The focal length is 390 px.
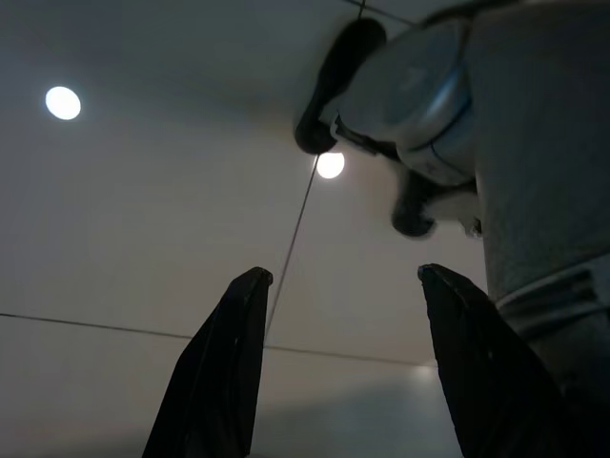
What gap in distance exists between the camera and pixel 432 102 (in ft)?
0.685

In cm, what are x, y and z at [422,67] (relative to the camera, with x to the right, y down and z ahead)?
(6.4, -9.0, 21.8)

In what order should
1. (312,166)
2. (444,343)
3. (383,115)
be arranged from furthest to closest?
(312,166) > (383,115) > (444,343)

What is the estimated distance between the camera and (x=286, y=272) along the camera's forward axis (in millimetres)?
687

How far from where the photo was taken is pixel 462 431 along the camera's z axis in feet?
0.273

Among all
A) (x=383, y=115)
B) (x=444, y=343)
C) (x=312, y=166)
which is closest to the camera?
(x=444, y=343)

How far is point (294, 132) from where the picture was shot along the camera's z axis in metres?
0.581

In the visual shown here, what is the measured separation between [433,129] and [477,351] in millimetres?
166

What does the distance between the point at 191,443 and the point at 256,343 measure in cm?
3.0

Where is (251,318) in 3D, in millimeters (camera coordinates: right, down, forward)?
(-13, 20, 85)

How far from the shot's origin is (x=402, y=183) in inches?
25.24

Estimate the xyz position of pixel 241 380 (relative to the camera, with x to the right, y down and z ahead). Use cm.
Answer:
(-1.4, 3.0, 7.7)

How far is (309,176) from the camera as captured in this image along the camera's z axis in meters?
0.619

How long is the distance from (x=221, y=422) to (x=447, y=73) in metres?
0.197

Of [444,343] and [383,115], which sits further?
[383,115]

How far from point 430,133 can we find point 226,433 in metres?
0.194

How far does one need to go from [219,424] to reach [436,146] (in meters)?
0.197

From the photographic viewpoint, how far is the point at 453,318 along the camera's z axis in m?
0.088

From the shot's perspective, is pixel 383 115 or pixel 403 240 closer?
pixel 383 115

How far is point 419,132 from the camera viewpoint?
223 mm

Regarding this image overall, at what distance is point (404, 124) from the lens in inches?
8.94

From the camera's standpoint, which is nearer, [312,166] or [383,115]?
[383,115]

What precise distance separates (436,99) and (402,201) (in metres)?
0.422
